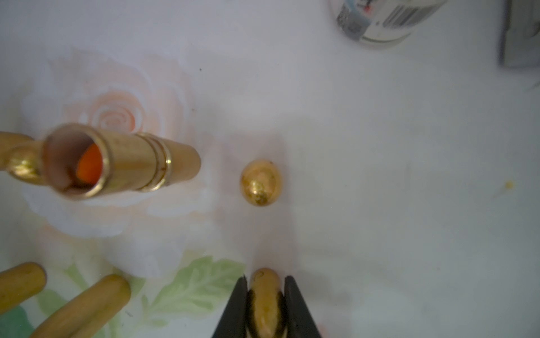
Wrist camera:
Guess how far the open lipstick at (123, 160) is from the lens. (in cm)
I'd say 5 centimetres.

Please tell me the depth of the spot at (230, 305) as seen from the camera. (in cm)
Somewhere near 7 centimetres.

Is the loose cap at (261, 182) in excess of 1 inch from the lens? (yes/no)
Yes

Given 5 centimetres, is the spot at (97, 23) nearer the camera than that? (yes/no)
No

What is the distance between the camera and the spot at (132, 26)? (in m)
About 0.10 metres from the camera.

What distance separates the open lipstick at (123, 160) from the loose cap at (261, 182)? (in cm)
That's roughly 4 centimetres.

